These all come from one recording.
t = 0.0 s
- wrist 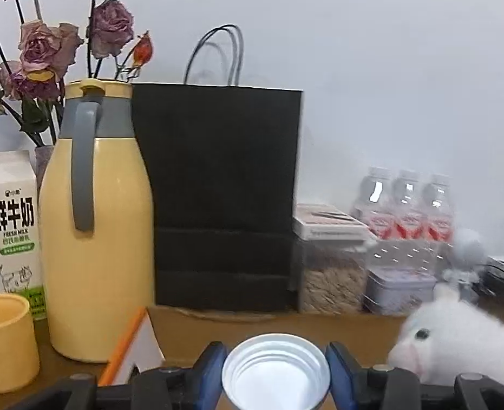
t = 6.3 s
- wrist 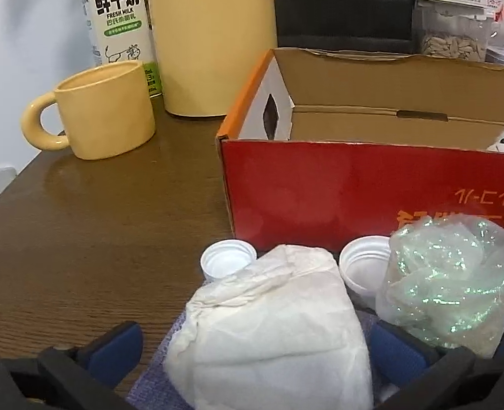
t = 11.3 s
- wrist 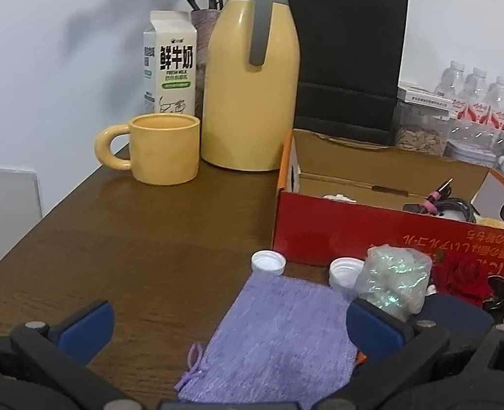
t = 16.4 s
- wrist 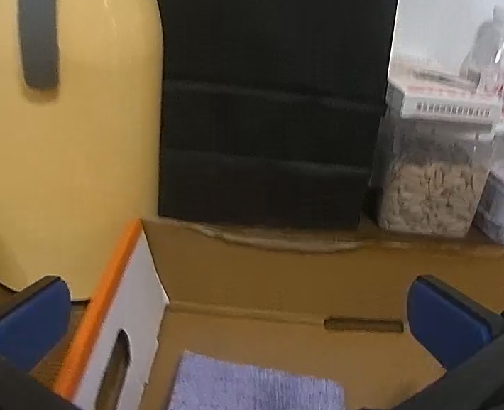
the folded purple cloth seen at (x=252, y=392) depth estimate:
11 inches
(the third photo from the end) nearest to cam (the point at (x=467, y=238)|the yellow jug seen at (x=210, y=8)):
the point at (x=467, y=238)
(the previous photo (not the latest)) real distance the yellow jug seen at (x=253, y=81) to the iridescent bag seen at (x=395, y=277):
13 inches
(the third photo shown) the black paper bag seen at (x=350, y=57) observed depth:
23 inches
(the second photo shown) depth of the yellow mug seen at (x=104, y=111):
13 inches
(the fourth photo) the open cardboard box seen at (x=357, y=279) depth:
14 inches
